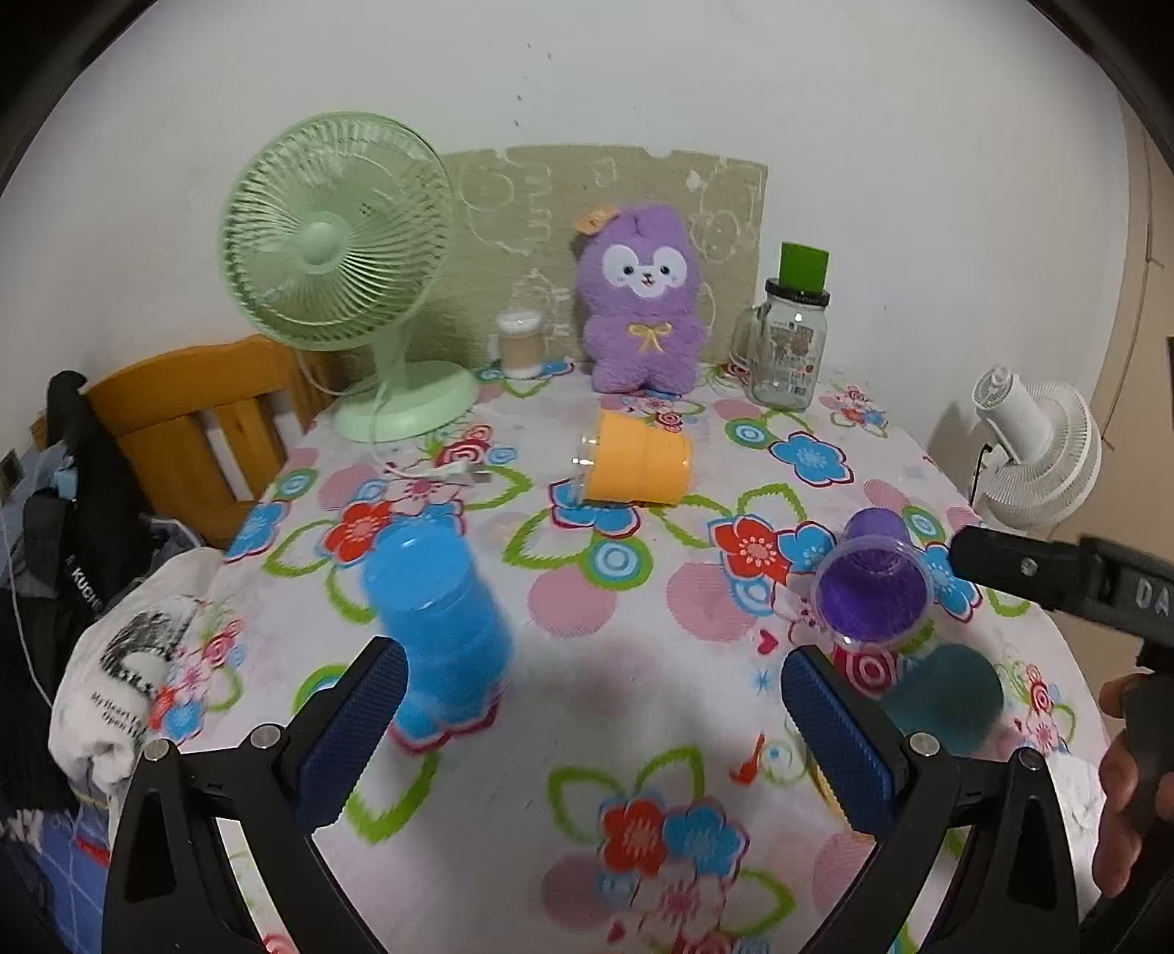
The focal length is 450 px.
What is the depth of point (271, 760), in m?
0.056
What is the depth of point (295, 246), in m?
0.250
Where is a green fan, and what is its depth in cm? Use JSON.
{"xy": [336, 233], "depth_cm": 25.5}
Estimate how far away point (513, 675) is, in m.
0.236
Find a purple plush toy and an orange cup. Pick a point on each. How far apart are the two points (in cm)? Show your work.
Purple plush toy: pixel (637, 269), depth ≈ 42.9 cm
Orange cup: pixel (625, 461), depth ≈ 30.5 cm
Difference across the image ≈ 22.4 cm
Depth difference = 42.9 - 30.5 = 12.4 cm
Distance = sqrt(difference across the image^2 + depth difference^2) = sqrt(22.4^2 + 12.4^2) = 25.6 cm
